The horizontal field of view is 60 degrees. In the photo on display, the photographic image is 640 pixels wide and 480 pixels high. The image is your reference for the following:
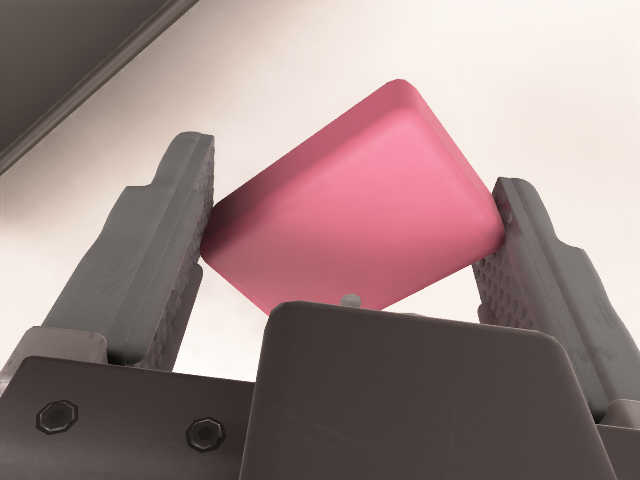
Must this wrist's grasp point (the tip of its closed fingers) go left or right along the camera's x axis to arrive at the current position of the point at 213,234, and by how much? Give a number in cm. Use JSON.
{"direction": "left", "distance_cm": 3.6}

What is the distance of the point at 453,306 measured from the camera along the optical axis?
0.316 metres

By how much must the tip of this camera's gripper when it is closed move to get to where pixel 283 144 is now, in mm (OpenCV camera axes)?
(-26, -33, 101)

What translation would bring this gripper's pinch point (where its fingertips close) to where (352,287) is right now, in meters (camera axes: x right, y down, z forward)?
(0.000, 0.025, -0.011)

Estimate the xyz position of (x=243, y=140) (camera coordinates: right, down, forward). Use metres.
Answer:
(-0.036, -0.046, 0.258)

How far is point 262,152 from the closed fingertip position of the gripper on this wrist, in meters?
0.114

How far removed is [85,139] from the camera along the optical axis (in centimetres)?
26.1

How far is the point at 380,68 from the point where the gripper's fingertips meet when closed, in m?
0.099

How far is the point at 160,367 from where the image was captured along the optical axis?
113 mm

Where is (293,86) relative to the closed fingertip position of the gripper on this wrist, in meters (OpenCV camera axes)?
(-0.020, -0.055, 0.083)

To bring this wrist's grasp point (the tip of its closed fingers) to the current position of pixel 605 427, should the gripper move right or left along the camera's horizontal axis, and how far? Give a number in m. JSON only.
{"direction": "right", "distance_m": 0.031}

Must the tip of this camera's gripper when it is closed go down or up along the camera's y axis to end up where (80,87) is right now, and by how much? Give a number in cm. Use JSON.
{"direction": "up", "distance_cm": 3.7}

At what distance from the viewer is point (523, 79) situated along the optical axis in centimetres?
23.5

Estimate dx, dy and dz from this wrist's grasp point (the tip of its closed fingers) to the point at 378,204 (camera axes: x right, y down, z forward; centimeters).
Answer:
(0.5, 0.4, -2.8)

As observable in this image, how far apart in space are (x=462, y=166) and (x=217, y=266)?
0.218 feet

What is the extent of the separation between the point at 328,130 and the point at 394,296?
4.7 centimetres

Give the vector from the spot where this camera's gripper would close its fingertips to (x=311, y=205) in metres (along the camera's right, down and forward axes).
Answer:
(-0.010, 0.004, -0.027)

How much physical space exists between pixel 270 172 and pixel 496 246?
60mm

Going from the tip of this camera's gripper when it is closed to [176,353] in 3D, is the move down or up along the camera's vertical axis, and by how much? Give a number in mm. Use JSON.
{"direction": "down", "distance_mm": 37}

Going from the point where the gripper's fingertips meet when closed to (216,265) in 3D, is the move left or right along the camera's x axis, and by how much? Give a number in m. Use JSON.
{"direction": "left", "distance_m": 0.035}
